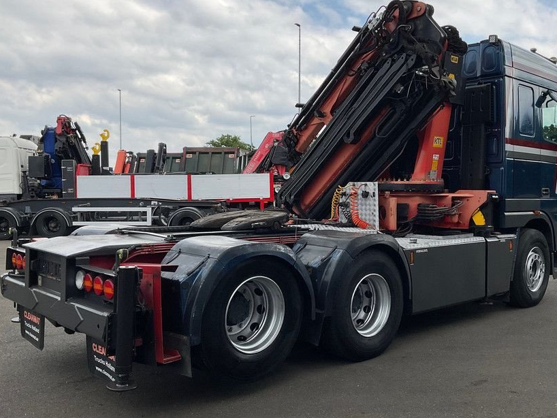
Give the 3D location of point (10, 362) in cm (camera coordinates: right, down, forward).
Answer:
(-237, 136, 514)

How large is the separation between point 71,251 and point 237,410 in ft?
5.58

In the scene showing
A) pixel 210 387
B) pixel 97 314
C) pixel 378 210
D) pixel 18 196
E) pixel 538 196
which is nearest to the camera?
pixel 97 314

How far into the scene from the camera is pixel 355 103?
22.9 ft

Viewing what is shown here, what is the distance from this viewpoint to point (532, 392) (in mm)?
4266

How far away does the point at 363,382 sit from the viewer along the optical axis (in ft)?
14.9

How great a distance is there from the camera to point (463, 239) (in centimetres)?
654

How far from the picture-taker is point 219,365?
4.08 metres

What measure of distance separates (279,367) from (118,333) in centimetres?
159

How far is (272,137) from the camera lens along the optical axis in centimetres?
1658

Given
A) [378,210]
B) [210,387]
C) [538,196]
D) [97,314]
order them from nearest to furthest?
1. [97,314]
2. [210,387]
3. [378,210]
4. [538,196]

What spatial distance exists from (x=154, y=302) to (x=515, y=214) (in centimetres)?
528

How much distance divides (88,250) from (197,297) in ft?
3.28

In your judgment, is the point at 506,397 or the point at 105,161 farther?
the point at 105,161

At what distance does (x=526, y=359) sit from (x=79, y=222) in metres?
13.8

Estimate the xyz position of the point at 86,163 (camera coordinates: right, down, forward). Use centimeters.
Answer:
(-661, -158, 1976)

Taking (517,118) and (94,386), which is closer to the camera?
(94,386)

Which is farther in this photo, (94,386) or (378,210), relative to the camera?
(378,210)

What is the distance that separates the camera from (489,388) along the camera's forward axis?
14.3 feet

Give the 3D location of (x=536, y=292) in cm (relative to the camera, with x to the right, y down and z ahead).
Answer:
(352, 114, 765)

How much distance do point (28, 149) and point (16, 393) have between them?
1631 cm

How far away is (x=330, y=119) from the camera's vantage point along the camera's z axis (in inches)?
292

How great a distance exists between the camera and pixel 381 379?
15.1 feet
